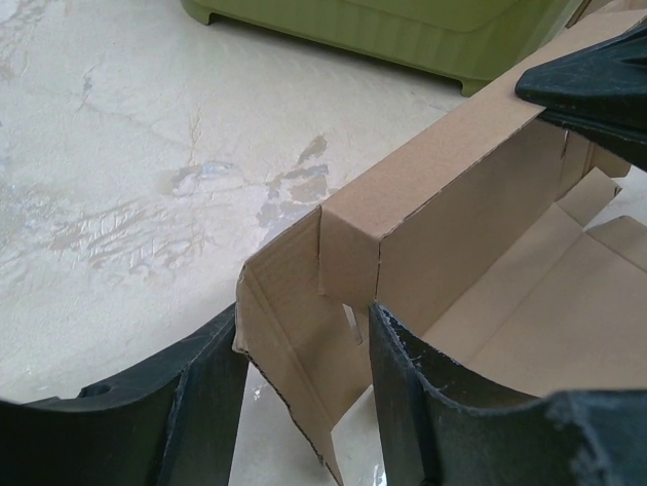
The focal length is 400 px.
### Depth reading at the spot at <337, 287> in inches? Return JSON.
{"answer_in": 6.1}

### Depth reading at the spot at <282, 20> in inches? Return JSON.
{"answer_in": 13.0}

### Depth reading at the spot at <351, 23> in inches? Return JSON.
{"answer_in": 12.3}

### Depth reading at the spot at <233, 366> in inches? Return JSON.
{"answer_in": 4.7}

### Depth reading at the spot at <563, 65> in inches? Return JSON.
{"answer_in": 6.3}

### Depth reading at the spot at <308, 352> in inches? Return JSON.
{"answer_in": 6.7}

